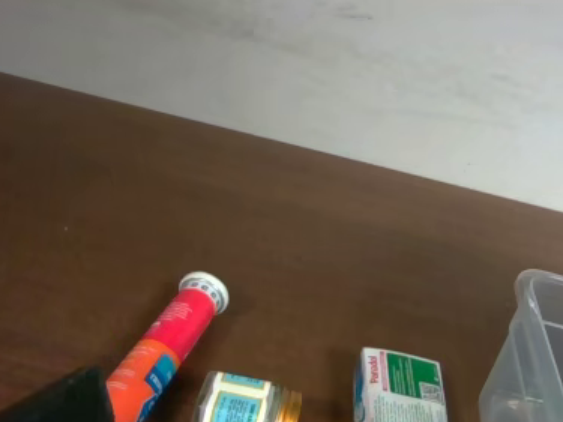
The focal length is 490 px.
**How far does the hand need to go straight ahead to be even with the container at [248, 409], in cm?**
10.2 centimetres

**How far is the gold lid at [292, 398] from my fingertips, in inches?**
6.8 inches

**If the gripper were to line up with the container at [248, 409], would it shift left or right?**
left

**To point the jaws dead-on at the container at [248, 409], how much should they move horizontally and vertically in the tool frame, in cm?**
left by 5.0 centimetres, then down by 11.8 centimetres

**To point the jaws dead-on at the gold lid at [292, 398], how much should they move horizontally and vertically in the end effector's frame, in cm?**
left by 3.0 centimetres, then down by 12.4 centimetres

